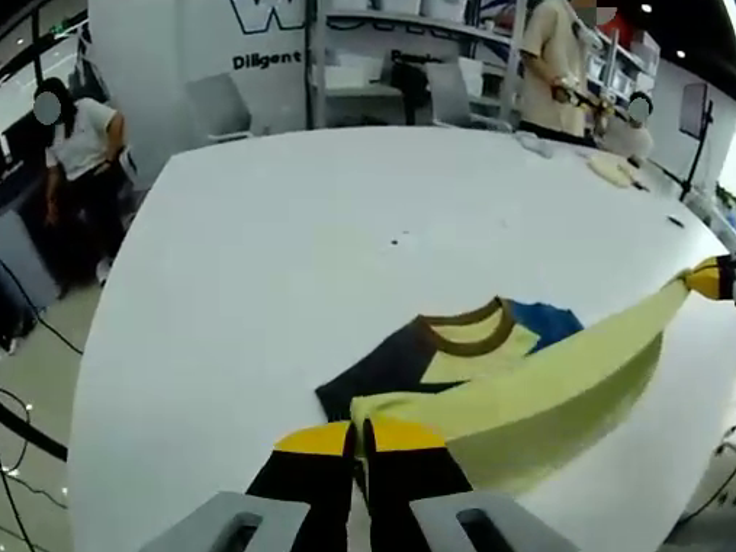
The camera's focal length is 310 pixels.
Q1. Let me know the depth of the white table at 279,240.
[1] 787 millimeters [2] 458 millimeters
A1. [2]

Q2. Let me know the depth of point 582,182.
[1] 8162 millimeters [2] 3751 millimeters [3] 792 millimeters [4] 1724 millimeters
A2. [3]

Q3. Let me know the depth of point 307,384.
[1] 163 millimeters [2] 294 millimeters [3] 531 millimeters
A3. [2]

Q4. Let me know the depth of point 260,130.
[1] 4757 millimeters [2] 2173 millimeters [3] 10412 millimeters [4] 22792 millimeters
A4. [2]

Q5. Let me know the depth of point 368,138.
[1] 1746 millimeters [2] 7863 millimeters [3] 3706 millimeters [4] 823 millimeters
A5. [4]

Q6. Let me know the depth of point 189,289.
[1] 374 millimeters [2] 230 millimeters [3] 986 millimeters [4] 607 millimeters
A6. [1]

